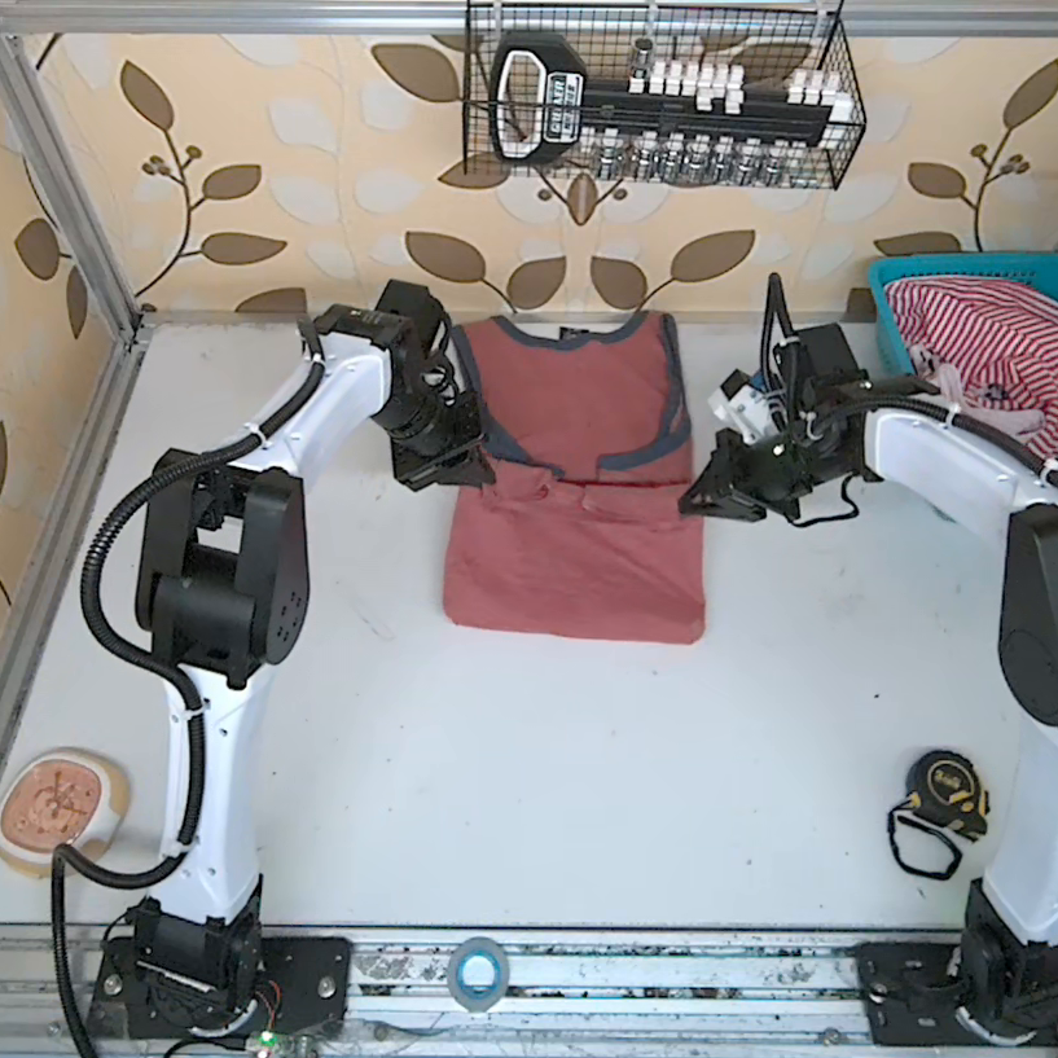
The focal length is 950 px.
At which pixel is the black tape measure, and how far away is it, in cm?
(944, 787), 83.1 cm
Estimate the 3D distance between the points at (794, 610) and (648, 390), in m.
0.31
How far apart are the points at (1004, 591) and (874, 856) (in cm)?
37.9
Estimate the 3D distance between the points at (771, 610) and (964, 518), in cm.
36.2
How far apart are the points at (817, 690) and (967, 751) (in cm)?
13.7
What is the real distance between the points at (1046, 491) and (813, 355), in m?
0.27
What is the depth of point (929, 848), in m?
0.83
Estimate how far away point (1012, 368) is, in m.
1.06
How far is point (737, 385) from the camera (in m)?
0.93
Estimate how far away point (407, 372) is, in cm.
77.3
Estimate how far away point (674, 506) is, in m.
0.95
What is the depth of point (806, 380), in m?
0.81
